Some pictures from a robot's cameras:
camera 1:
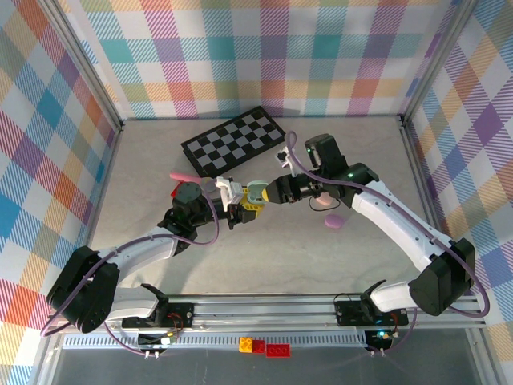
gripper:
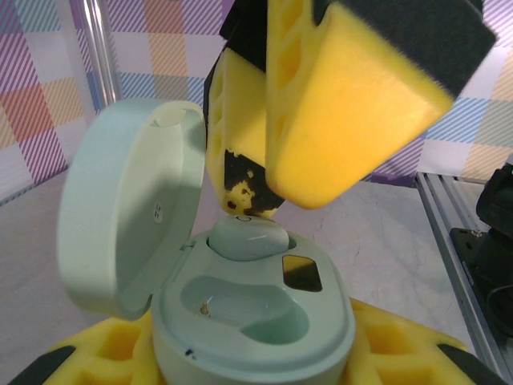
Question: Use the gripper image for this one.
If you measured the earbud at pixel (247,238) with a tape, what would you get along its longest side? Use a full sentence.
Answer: The estimate for the length of the earbud at pixel (247,238) is 2.1 cm.

